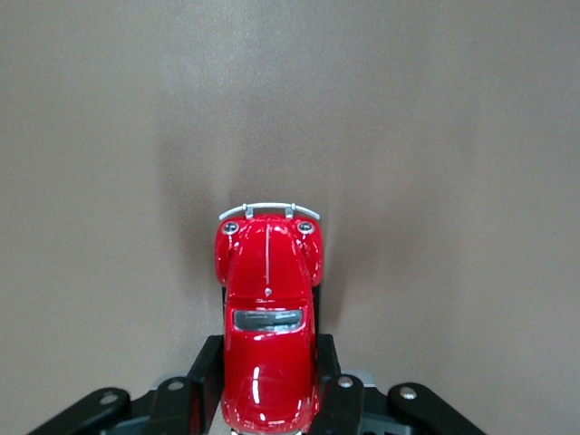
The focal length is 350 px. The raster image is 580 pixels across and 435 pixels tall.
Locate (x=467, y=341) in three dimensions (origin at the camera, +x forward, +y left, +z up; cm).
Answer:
(17.5, -8.7, -6.0)

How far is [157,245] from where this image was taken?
163 millimetres

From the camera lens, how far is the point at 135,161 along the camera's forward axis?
0.515 ft

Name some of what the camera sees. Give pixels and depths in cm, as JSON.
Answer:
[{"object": "car", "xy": [268, 318], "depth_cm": 13.8}]

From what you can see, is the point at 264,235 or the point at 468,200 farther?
the point at 468,200

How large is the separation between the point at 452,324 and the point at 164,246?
0.14 meters

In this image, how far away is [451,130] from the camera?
0.16 metres

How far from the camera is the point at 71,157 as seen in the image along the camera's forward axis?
0.16 meters

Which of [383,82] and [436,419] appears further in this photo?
[383,82]

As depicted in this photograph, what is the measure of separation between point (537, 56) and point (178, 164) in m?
0.17

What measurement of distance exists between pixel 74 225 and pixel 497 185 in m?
0.20

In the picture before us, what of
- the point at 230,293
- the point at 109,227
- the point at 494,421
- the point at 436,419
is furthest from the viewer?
the point at 494,421

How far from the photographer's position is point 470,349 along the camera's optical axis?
0.17 meters

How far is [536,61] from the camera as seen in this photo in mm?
155

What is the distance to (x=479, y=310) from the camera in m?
0.17

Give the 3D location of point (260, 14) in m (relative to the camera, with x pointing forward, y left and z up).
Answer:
(0.149, 0.014, 0.089)

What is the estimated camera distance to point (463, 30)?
152 millimetres
